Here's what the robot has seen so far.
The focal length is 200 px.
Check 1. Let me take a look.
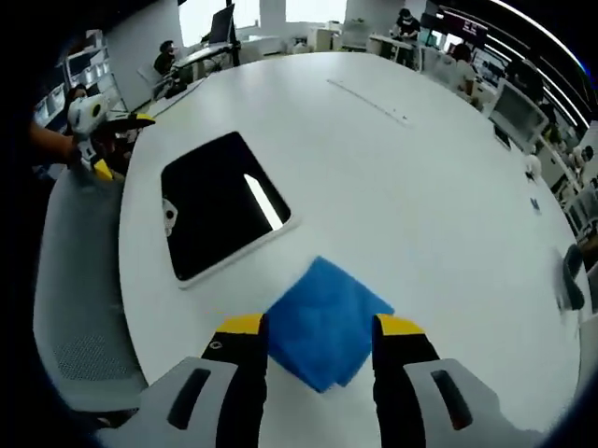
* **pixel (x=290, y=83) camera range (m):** 0.439
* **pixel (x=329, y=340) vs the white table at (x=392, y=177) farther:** white table at (x=392, y=177)
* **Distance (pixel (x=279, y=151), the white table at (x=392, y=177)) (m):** 0.173
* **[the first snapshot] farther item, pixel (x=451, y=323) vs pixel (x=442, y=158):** pixel (x=442, y=158)
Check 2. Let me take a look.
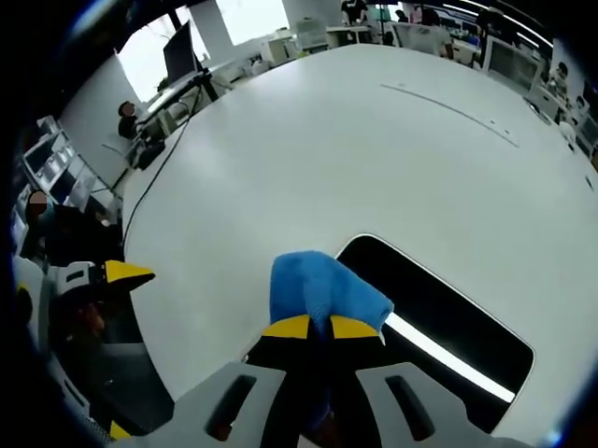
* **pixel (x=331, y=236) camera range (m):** 0.169
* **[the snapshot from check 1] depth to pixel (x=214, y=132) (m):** 0.321
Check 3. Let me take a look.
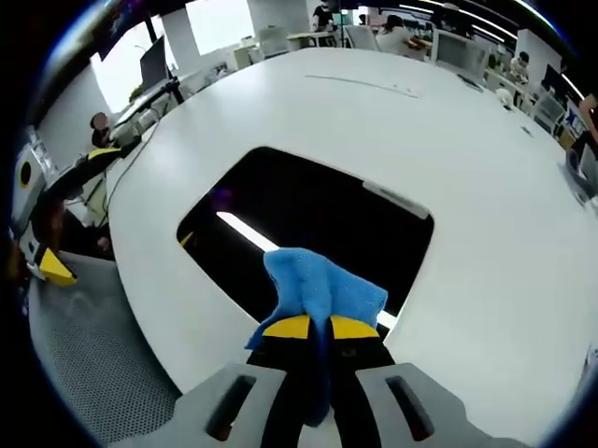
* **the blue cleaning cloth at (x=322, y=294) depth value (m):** 0.112
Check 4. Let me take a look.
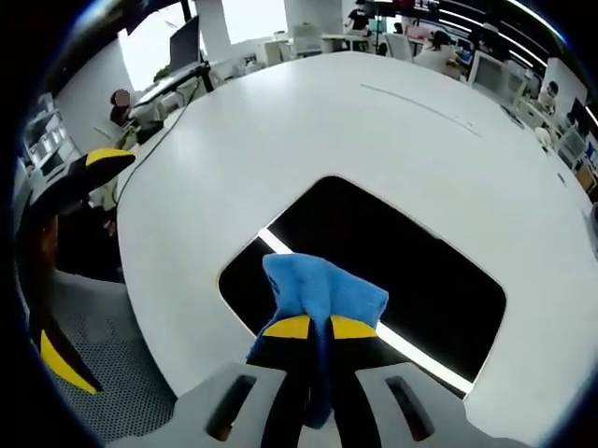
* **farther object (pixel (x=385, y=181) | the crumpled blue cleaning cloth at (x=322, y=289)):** pixel (x=385, y=181)
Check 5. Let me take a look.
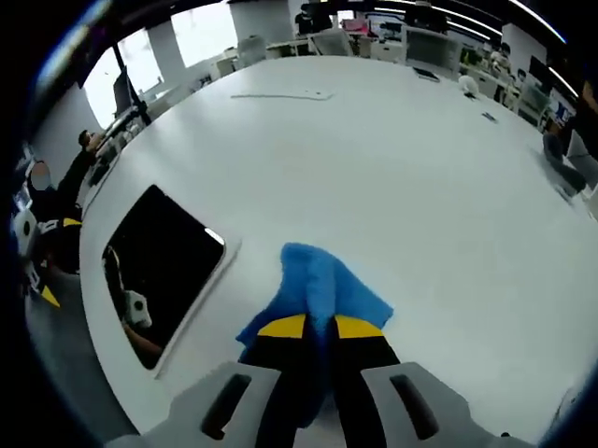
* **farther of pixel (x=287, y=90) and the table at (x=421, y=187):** pixel (x=287, y=90)
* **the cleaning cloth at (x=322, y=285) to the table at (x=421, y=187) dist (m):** 0.143
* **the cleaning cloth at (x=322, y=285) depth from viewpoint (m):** 0.119
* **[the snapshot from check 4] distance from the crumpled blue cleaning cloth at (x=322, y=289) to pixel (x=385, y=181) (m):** 0.141
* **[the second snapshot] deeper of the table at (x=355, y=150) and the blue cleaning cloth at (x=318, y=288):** table
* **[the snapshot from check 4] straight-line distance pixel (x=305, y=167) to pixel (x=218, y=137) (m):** 0.189
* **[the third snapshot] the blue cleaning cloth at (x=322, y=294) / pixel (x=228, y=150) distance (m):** 0.248
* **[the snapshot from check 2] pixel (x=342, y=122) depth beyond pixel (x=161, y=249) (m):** 0.042
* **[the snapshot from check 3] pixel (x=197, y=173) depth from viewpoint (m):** 0.243
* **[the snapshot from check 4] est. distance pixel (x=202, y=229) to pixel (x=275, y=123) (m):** 0.206
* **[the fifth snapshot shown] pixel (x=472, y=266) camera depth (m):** 0.126
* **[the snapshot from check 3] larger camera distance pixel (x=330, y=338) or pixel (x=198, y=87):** pixel (x=198, y=87)
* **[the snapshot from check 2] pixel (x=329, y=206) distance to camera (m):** 0.185
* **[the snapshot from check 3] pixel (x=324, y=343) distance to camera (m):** 0.094
